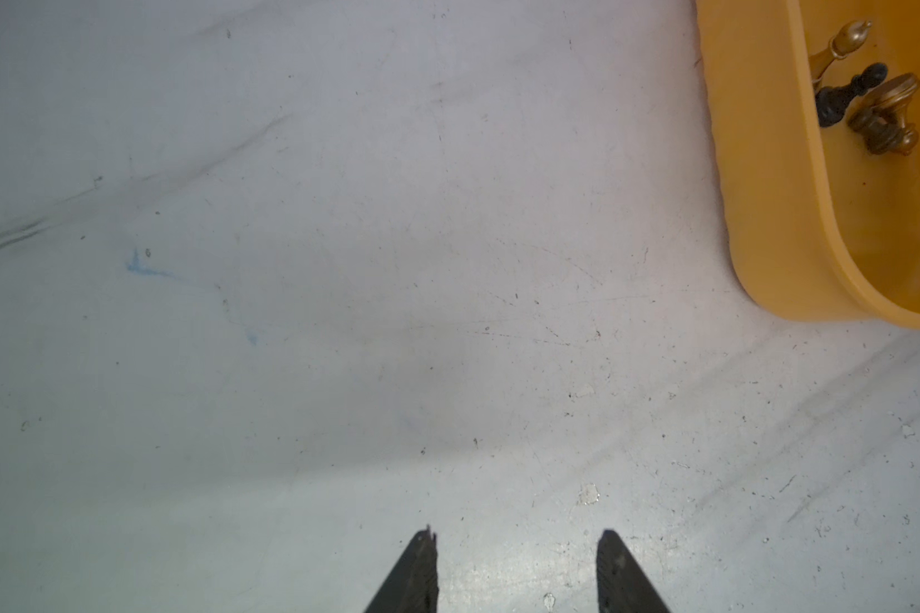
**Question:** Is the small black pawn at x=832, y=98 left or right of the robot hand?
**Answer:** right

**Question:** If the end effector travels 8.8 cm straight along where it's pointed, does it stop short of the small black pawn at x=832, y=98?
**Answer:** Yes

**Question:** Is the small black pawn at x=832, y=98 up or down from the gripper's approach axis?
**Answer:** Up

